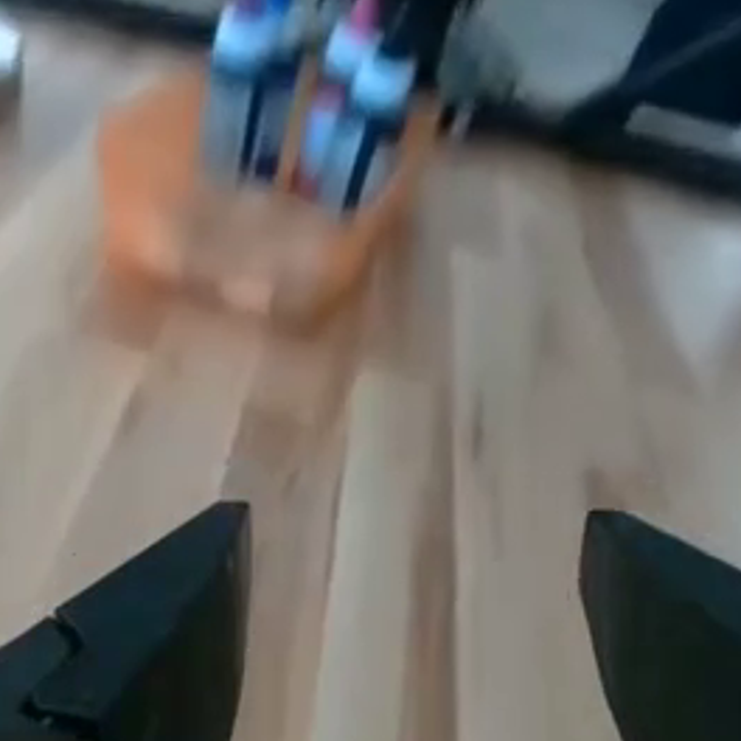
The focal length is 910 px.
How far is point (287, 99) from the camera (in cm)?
41.7
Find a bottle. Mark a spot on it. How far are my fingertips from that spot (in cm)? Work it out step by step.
Where the fingertips would meet: at (435, 555), depth ≈ 11.0 cm
Bottle: at (366, 144), depth ≈ 40.0 cm
Forward = object depth − fingertip depth = 40.0 − 11.0 = 29.0 cm
Right of the fingertips ≈ -0.4 cm
Down from the fingertips ≈ -13.0 cm
Distance = √(forward² + right² + down²) = √(29.0² + (-0.4)² + (-13.0)²) = 31.8 cm
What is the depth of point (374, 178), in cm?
40.9
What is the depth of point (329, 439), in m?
0.369
